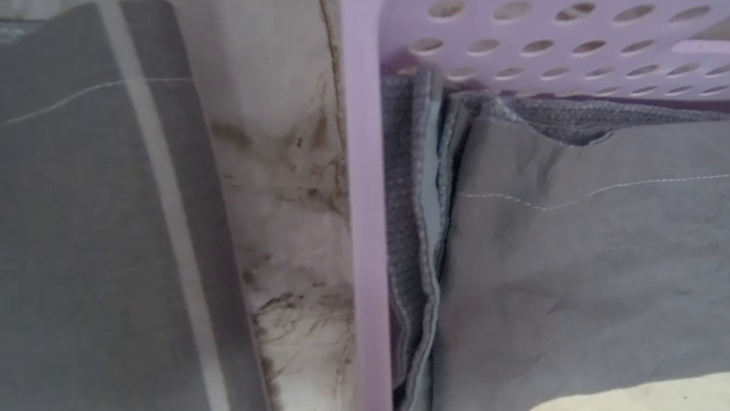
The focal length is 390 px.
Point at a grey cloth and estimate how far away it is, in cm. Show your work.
Pixel: (657, 254)
Endpoints: (654, 126), (657, 380)
Span in the image = √((657 - 654)² + (380 - 126)²) = 254 px
Actual span ≈ 8.4 cm
Distance = focal length · actual span / span in the image = 390 · 8.4 / 254 = 12.9 cm
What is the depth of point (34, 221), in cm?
11.6
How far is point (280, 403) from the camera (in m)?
0.154
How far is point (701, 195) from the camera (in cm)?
13.4
